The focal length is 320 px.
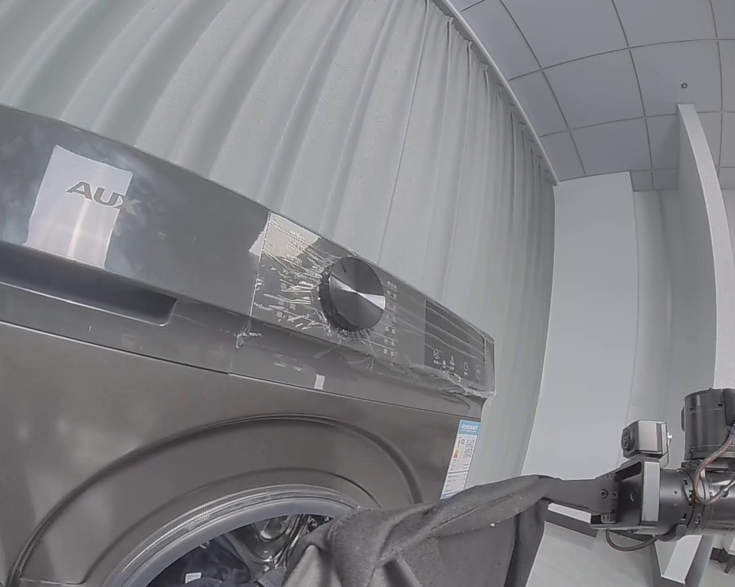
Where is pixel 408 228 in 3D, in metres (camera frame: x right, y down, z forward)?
(0.153, -0.247, 1.196)

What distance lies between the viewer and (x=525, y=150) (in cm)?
234.9

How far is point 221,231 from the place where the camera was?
196 millimetres

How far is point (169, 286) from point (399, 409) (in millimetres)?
233

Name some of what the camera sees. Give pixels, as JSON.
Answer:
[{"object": "garment", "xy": [443, 530]}]

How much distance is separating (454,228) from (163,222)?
4.535ft

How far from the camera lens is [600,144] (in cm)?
227.2

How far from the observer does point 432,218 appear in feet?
4.302

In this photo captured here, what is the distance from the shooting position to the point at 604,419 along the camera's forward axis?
1.886 m

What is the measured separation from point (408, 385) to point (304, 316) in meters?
0.141

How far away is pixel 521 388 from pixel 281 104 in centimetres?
208.7

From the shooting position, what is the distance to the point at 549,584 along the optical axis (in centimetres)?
93.0

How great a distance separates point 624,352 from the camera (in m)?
1.972

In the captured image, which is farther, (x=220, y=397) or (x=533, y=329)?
(x=533, y=329)

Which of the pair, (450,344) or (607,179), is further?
(607,179)

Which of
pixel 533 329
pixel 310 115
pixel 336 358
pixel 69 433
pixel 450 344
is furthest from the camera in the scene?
pixel 533 329

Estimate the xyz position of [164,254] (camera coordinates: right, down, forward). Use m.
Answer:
(-0.117, -0.027, 0.165)

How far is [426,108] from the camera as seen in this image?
4.536 ft
